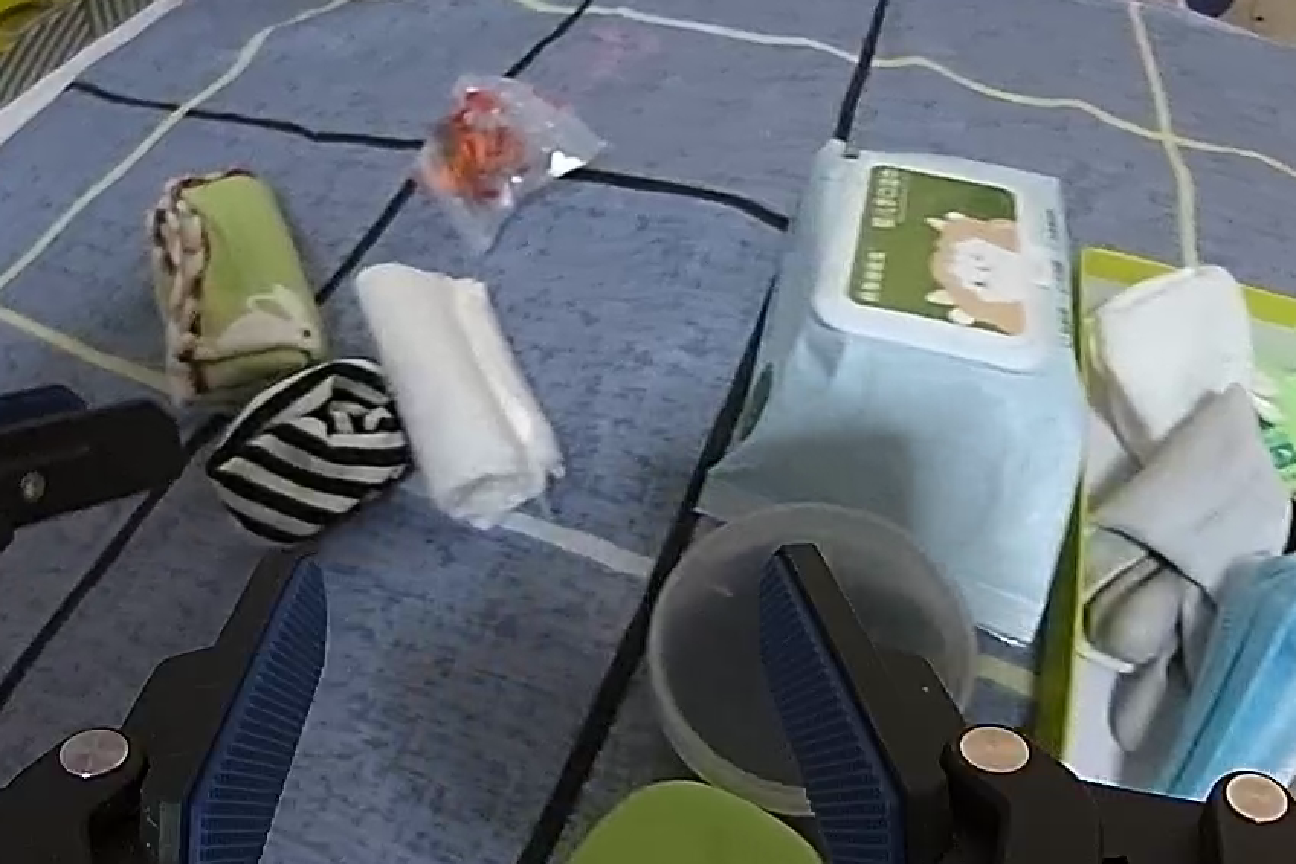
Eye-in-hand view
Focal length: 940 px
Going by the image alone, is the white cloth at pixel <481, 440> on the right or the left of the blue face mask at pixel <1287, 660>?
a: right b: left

b: left

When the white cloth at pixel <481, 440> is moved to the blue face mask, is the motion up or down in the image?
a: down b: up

a: down

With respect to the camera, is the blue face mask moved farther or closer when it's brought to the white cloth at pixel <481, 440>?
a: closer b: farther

b: farther

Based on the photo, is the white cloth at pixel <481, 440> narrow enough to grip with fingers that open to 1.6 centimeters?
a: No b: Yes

a: No

